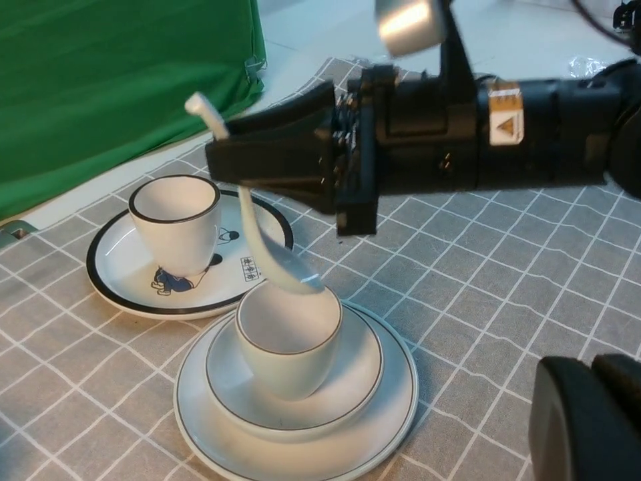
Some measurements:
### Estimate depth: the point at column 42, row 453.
42.8 centimeters.

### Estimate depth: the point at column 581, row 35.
111.1 centimeters.

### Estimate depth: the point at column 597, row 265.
58.8 centimeters.

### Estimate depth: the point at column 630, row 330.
51.8 centimeters.

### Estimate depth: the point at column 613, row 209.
66.3 centimeters.

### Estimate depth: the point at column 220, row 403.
40.0 centimeters.

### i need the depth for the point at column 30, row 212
65.6 centimeters.

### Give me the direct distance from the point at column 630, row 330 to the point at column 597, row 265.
8.8 centimeters.

